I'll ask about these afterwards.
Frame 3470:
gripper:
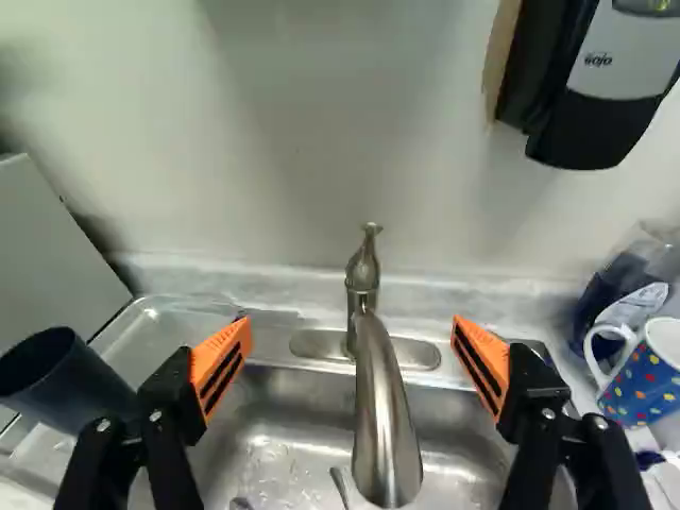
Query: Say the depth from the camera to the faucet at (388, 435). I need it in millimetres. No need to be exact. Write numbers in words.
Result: One hundred seventy-two millimetres
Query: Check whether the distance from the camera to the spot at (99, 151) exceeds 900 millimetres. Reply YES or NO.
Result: NO
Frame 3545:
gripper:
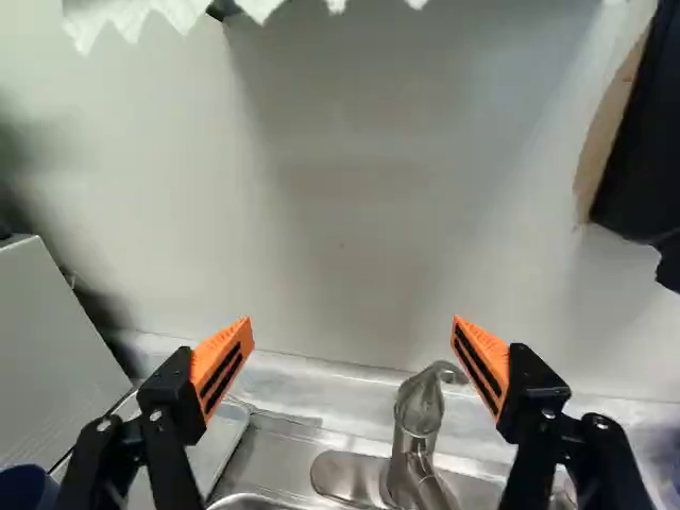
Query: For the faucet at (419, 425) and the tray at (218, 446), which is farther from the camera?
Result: The tray
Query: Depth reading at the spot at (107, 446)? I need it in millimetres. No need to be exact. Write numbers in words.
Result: Ninety-two millimetres
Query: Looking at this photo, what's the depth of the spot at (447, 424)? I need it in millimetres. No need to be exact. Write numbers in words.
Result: Three hundred seventy-four millimetres
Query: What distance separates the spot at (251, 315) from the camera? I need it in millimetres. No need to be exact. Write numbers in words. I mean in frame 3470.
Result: Five hundred ten millimetres
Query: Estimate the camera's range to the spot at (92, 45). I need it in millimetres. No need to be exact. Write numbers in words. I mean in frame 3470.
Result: Three hundred one millimetres
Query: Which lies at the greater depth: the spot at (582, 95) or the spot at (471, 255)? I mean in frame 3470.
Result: The spot at (471, 255)
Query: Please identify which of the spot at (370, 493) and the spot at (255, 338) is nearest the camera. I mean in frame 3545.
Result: The spot at (370, 493)
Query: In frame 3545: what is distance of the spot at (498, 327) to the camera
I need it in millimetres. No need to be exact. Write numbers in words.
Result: Three hundred sixteen millimetres
